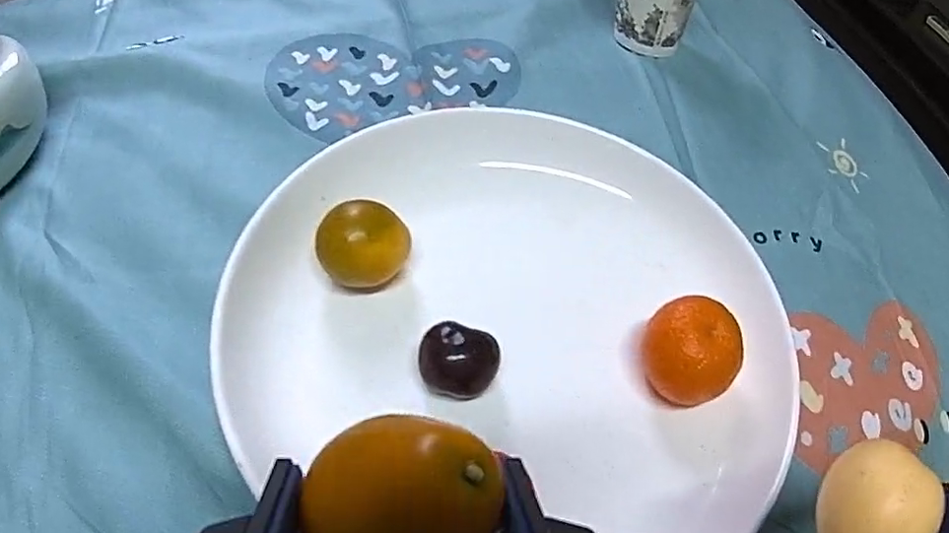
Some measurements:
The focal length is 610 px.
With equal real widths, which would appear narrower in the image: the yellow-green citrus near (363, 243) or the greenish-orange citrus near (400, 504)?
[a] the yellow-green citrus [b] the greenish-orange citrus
a

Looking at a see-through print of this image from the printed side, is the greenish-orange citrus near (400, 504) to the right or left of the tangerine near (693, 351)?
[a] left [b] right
a

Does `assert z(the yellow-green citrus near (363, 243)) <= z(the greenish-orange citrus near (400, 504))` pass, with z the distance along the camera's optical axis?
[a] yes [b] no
b

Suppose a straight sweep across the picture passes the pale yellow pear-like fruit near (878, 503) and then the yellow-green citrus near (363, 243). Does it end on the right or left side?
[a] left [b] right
a

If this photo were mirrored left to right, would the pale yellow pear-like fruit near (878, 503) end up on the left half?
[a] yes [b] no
a

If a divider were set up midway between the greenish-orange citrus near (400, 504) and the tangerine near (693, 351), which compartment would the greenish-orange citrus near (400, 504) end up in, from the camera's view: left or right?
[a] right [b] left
b

